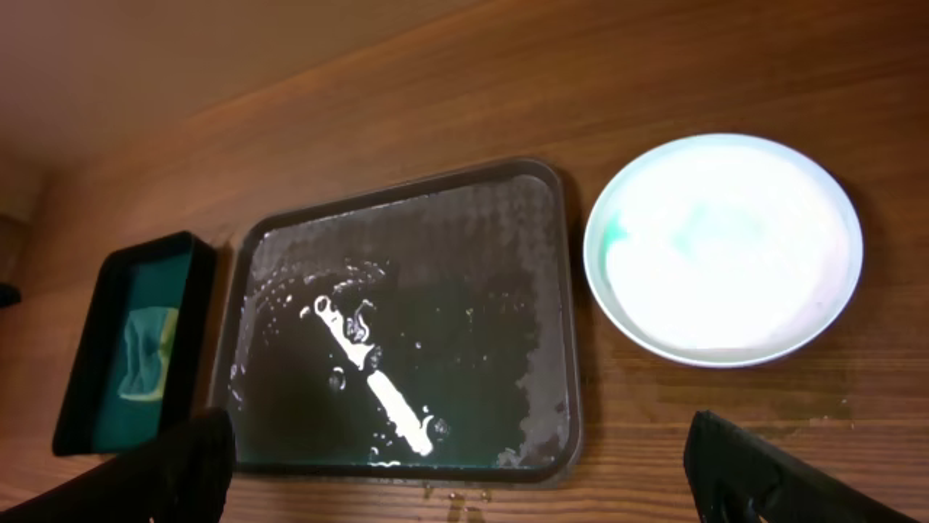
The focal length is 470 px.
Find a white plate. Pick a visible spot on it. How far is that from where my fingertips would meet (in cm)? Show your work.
Where the fingertips would meet: at (459, 432), depth: about 9.5 cm
White plate: at (723, 233), depth: about 37.5 cm
Ahead = object depth - fingertip depth = 37.5 - 9.5 = 28.0 cm
Right of the fingertips: about 21.1 cm
Down from the fingertips: about -5.6 cm
Straight-line distance = sqrt(ahead^2 + right^2 + down^2) = sqrt(28.0^2 + 21.1^2 + (-5.6)^2) = 35.5 cm
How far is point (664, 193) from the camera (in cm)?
40.0
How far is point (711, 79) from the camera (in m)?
0.429
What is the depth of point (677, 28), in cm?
46.2
